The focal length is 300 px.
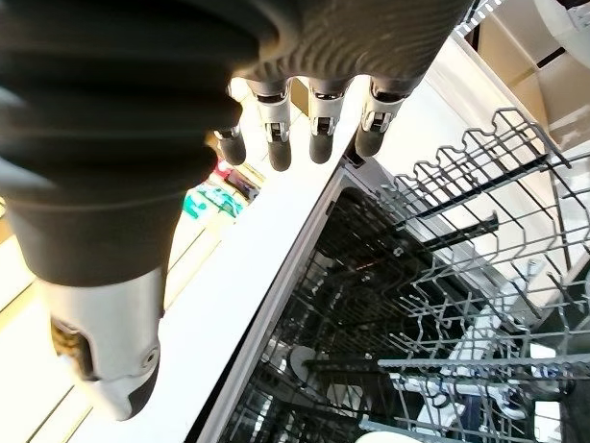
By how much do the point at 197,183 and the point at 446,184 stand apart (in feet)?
1.547

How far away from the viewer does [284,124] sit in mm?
163

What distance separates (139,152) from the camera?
0.169 feet

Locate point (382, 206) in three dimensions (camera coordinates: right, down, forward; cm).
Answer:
(16.1, -2.8, 57.0)

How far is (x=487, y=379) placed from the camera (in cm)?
30.5

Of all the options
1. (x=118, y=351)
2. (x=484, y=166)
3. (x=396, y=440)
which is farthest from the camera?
(x=484, y=166)

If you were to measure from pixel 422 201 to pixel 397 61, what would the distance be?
447mm

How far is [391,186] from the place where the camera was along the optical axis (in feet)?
1.710

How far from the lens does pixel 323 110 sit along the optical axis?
0.160m

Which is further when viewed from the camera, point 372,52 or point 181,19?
point 372,52

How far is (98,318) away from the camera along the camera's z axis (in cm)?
6.0

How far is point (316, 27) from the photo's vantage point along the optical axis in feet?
0.232

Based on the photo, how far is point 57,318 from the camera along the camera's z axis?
0.195 ft

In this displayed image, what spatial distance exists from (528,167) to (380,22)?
41.4 centimetres

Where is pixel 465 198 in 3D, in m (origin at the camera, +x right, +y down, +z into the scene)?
(0.245, -0.032, 0.455)

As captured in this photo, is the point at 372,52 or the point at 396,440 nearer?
the point at 372,52
